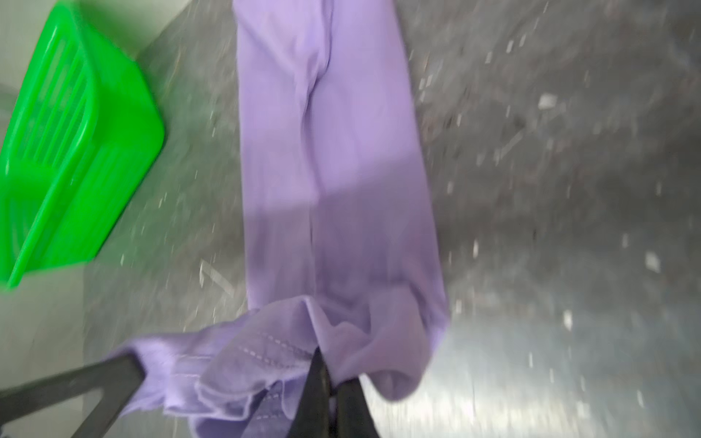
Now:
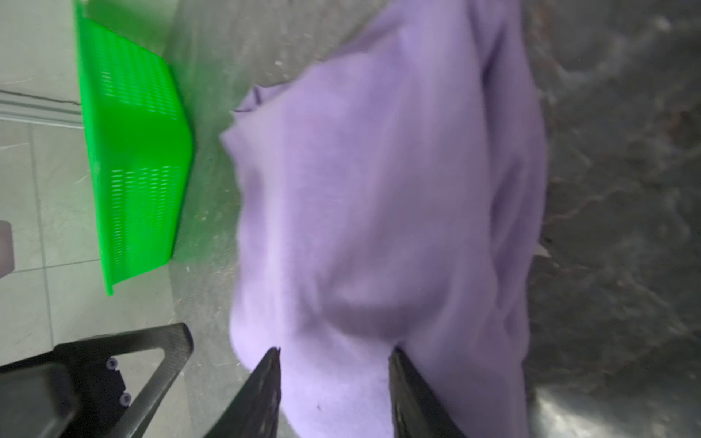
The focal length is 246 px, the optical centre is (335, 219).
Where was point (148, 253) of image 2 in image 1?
[75, 242]
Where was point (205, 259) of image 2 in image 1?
[155, 241]
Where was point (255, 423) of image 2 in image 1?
on the gripper
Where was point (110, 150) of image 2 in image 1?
[92, 124]
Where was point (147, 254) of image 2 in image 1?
[74, 243]
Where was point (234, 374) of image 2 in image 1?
hidden
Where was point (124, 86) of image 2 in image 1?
[110, 79]
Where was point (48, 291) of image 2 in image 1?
out of view
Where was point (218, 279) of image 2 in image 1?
[170, 256]
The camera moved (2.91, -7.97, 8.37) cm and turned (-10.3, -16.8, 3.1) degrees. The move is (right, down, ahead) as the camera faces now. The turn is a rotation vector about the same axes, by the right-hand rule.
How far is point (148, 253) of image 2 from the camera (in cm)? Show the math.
Same point in image 1: (75, 242)
Lens distortion: small
Corrected for the turn = (75, 242) rotated by (10.3, 16.8, -3.1) degrees = (195, 207)
Disparity in x = 195 - 148 = 47 px
Pixels from centre = 195 - 335 = -140 px
Depth = (focal length * move right - pixels from centre * move ahead) / disparity = (246 * 2.91 - (-140) * 8.37) / 47 = (715.86 - (-1171.8)) / 47 = 1887.66 / 47 = 40.2 cm
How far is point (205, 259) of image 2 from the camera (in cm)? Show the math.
Same point in image 1: (155, 241)
Lens distortion: small
Corrected for the turn = (155, 241) rotated by (10.3, 16.8, -3.1) degrees = (249, 203)
Disparity in y = 203 - 259 = -56 px
Pixels from centre = 203 - 219 = -16 px
Depth = (focal length * move down - pixels from centre * move ahead) / disparity = (246 * (-7.97) - (-16) * 8.37) / (-56) = (-1960.62 - (-133.92)) / (-56) = -1826.7 / (-56) = 32.6 cm
